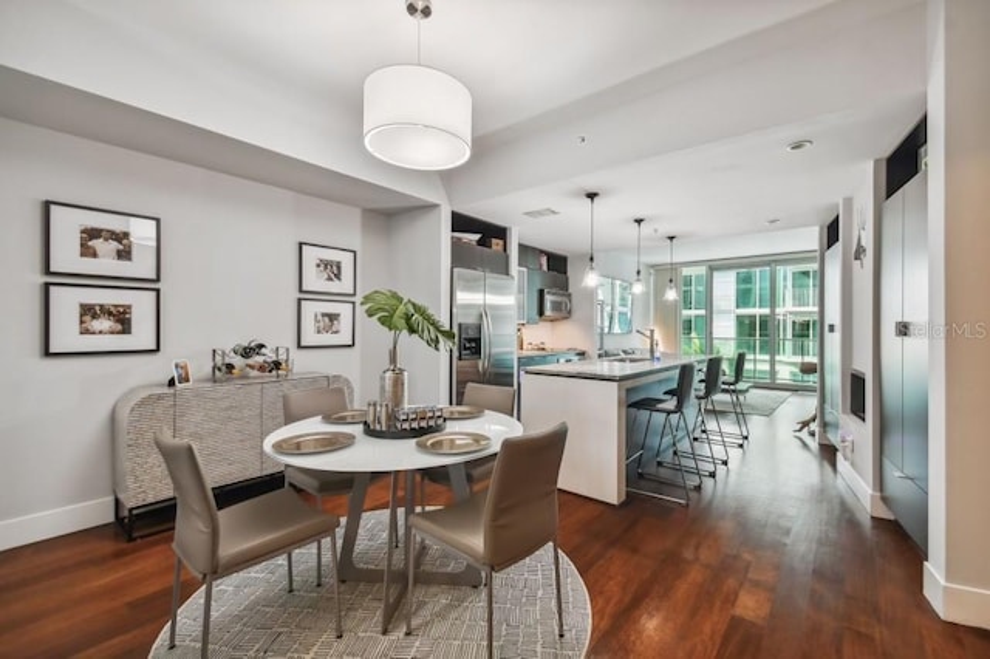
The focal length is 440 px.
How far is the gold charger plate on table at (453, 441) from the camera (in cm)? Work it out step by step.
Endpoints: (416, 444), (490, 441)
Actual span ≈ 32.9 cm
Span in the image = √((490 - 416)² + (444 - 441)²) = 74 px
Depth = focal length × actual span / span in the image = 440 × 32.9 / 74 = 195.6 cm
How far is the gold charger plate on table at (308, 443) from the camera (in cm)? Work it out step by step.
Endpoints: (272, 448), (355, 438)
Actual span ≈ 36.7 cm
Span in the image = √((355 - 272)² + (448 - 438)²) = 84 px
Depth = focal length × actual span / span in the image = 440 × 36.7 / 84 = 192.2 cm
